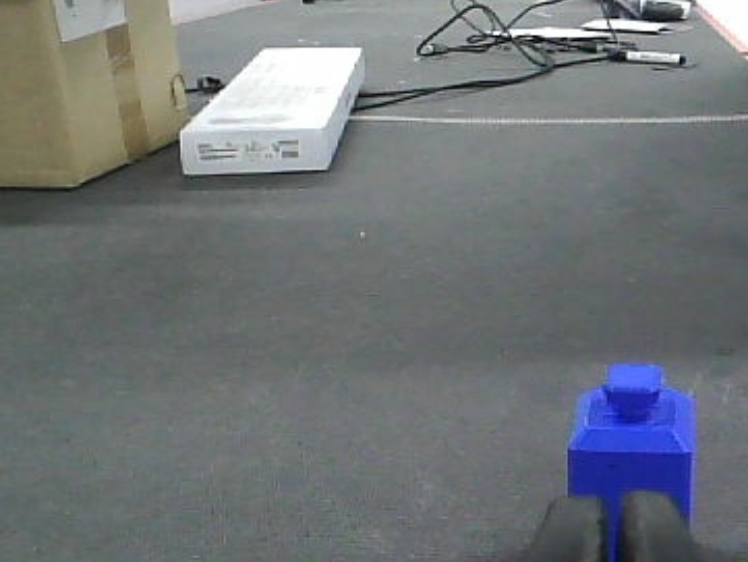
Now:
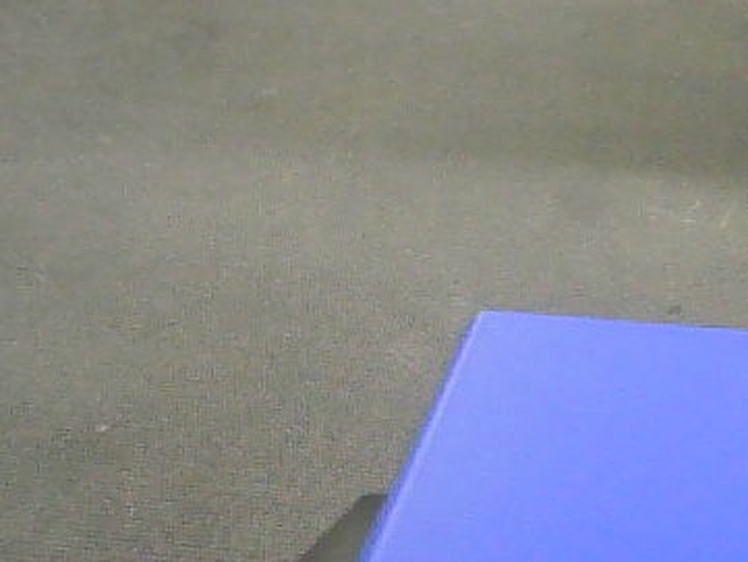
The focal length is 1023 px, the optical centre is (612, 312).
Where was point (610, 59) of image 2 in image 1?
[567, 273]
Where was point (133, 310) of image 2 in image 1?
[85, 526]
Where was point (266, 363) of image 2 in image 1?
out of view
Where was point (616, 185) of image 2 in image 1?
[580, 373]
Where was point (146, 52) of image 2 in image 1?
[114, 309]
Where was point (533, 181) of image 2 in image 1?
[497, 377]
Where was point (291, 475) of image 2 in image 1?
out of view
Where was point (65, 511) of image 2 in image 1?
out of view
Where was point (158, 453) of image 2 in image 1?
out of view
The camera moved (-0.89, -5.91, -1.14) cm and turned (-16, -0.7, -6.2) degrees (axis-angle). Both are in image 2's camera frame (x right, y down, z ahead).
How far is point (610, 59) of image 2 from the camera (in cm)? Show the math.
Match in image 1: (567, 273)
Lens distortion: small
Without the rotation = (567, 273) rotated by (16, 0.7, 6.2) degrees = (598, -28)
Disparity in y = -28 - 59 = -87 px
Pixels from centre = -28 - 312 = -340 px
Depth = (focal length * move down - pixels from centre * move ahead) / disparity = (1023 * (-5.91) - (-340) * (-1.14)) / (-87) = (-6045.93 - 387.6) / (-87) = -6433.53 / (-87) = 73.9 cm
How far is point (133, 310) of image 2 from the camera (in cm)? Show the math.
Match in image 1: (85, 526)
Lens distortion: small
Without the rotation = (85, 526) rotated by (16, 0.7, 6.2) degrees = (102, 181)
Disparity in y = 181 - 310 = -129 px
Pixels from centre = 181 - 312 = -131 px
Depth = (focal length * move down - pixels from centre * move ahead) / disparity = (1023 * (-5.91) - (-131) * (-1.14)) / (-129) = (-6045.93 - 149.34) / (-129) = -6195.27 / (-129) = 48.0 cm
